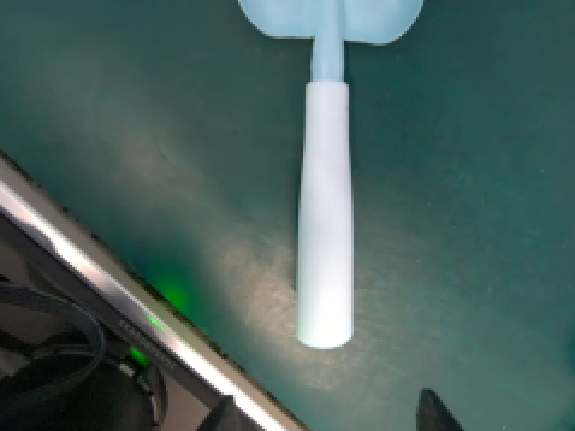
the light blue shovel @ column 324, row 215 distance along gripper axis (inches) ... 1.9
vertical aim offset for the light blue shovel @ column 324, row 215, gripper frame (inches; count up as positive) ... +1.0
